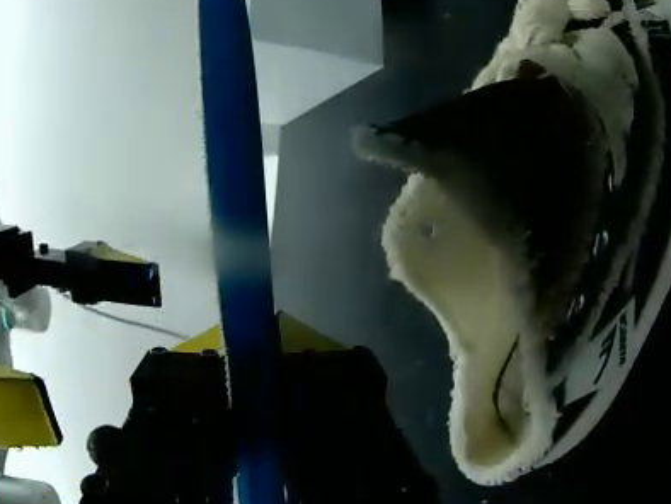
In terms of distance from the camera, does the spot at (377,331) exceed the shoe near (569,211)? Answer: yes
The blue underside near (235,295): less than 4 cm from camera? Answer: no
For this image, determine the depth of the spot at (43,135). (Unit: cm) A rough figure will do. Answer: I'd say 110 cm.
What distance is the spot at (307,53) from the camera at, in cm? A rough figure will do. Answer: 30 cm.
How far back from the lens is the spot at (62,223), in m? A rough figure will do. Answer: Roughly 1.22 m from the viewpoint.
